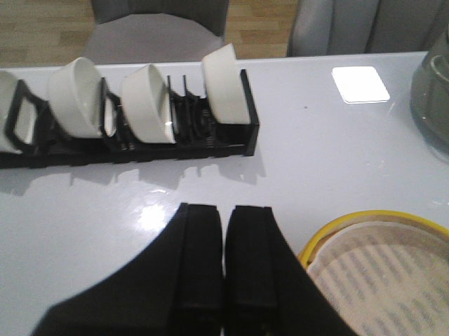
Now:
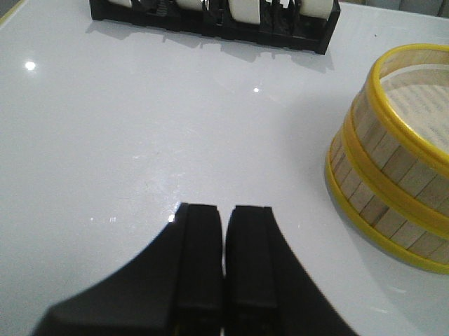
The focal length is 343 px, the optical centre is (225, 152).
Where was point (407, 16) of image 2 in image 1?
[339, 62]
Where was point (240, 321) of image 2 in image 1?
on the gripper
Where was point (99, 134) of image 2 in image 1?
out of view
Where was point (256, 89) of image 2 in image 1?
hidden
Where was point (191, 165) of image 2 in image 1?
out of view
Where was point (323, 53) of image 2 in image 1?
[252, 154]
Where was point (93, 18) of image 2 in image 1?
out of view
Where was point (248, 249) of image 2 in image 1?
on the gripper
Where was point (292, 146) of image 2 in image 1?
hidden
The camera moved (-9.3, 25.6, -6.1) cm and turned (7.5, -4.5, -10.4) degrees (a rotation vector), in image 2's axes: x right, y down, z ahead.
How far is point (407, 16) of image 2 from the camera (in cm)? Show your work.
Same point in image 1: (339, 62)
Lens distortion: small
Without the rotation = (339, 62) rotated by (-7.5, 4.5, 10.4) degrees = (377, 131)
Parallax in y = 131 − 16 = 115 px
Pixels from centre = 131 − 152 = -21 px
Depth = (focal length × move down − pixels from centre × move ahead) / parallax = (343 × 25.6 − (-21) × (-6.1)) / 115 = (8780.8 − 128.1) / 115 = 8652.7 / 115 = 75.2 cm
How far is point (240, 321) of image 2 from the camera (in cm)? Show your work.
Same point in image 1: it moves with the camera, so can't triangulate
Depth ≈ 7.4 cm
